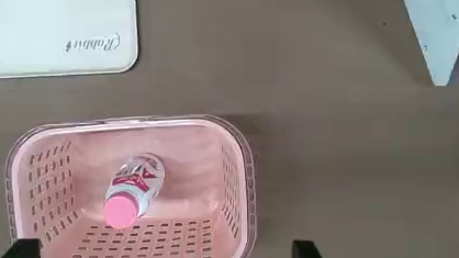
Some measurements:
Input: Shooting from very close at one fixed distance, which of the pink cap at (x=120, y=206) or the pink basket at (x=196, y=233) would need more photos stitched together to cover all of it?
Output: The pink basket
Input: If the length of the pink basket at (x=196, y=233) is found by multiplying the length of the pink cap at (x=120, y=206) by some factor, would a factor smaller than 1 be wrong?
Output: Yes
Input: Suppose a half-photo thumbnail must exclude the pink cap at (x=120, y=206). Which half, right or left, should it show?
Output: Right
